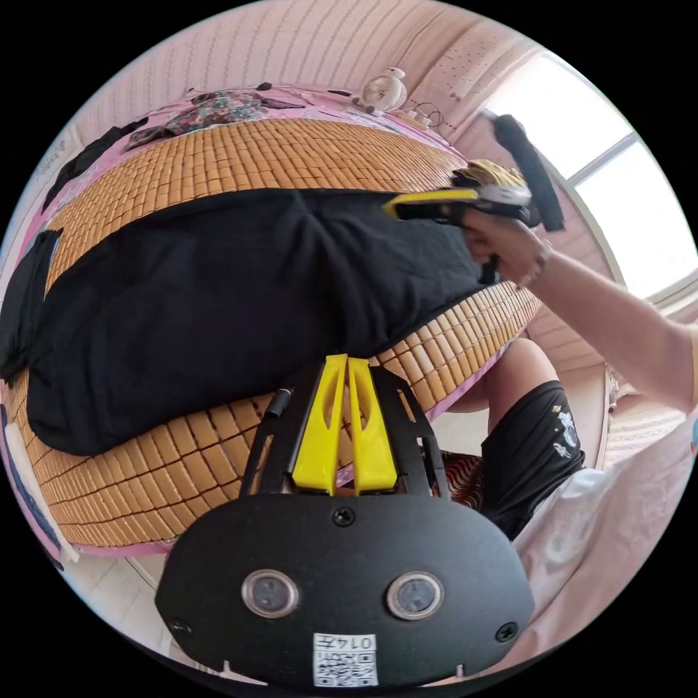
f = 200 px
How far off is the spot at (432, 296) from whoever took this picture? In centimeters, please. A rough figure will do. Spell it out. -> twenty-eight centimetres
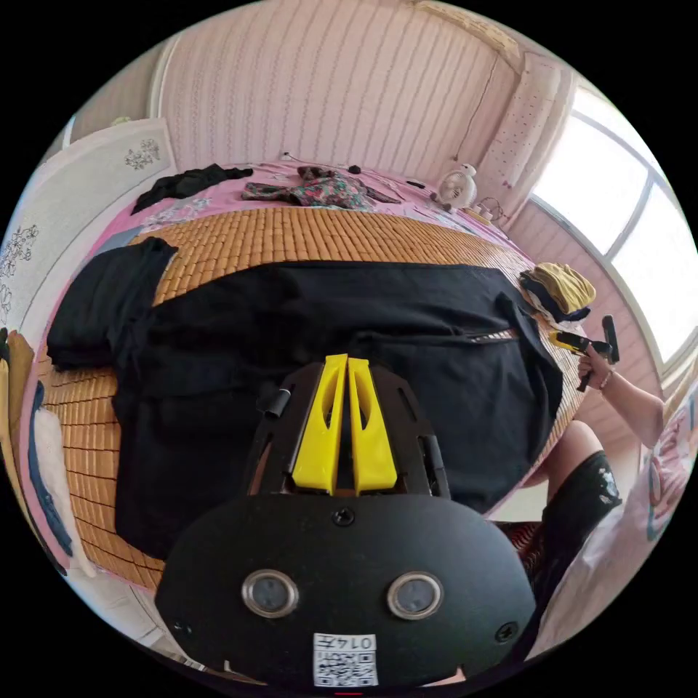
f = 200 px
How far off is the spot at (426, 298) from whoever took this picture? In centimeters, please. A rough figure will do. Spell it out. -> thirty-nine centimetres
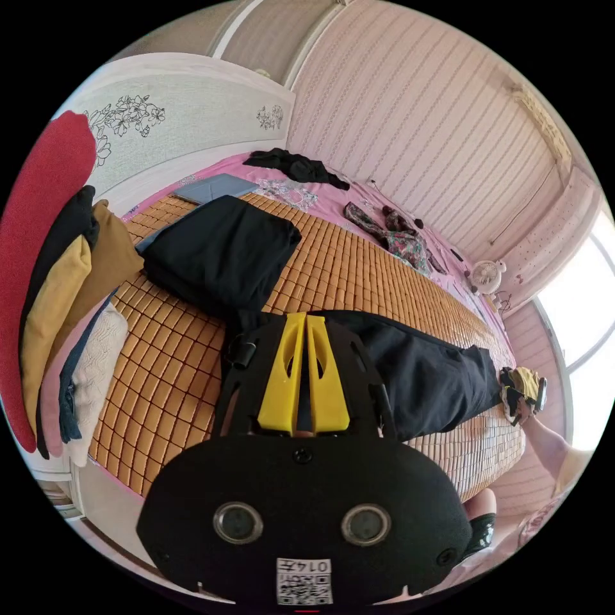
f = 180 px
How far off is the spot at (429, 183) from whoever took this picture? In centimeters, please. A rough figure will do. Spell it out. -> one hundred twelve centimetres
